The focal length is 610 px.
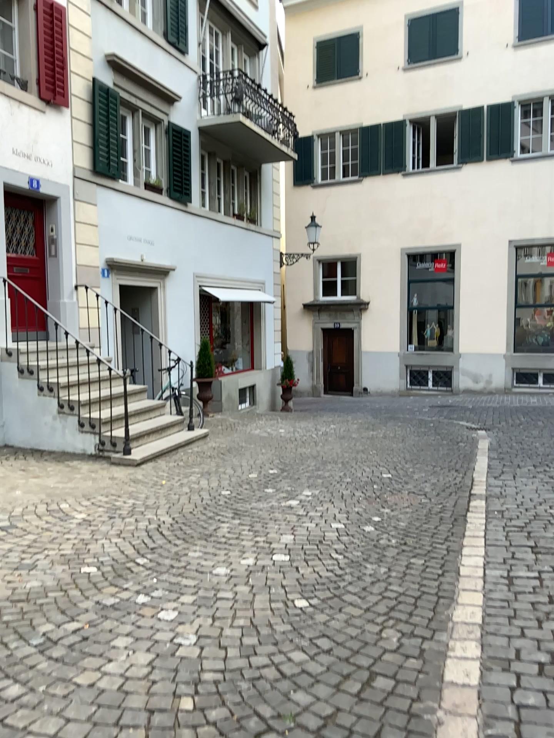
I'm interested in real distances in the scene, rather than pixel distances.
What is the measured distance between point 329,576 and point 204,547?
0.93 m

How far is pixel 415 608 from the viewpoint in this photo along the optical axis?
3248 mm

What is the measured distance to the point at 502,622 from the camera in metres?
3.04

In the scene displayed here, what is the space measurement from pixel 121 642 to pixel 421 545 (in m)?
2.23

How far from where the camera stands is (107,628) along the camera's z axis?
2.96 metres

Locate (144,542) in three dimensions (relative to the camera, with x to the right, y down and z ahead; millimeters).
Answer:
(-933, 1221, 4266)

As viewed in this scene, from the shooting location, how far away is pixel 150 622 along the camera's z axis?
3.03 m

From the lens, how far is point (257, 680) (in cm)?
253

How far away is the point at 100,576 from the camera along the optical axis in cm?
364

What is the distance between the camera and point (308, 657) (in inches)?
107

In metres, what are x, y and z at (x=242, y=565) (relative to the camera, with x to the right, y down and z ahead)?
(-0.22, 1.25, 3.84)

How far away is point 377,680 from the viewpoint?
255cm

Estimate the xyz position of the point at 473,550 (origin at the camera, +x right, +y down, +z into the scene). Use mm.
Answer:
(1319, 1244, 4141)

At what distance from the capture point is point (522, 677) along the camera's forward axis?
2.54m
